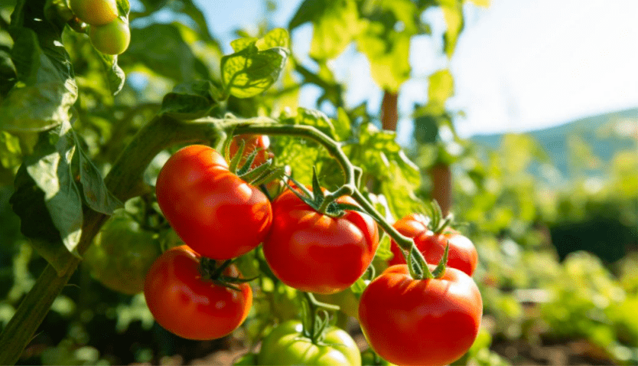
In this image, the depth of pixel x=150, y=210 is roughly 63 centimeters.
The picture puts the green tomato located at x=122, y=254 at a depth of 62 centimeters.
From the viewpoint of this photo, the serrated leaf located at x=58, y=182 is 41 centimeters away.
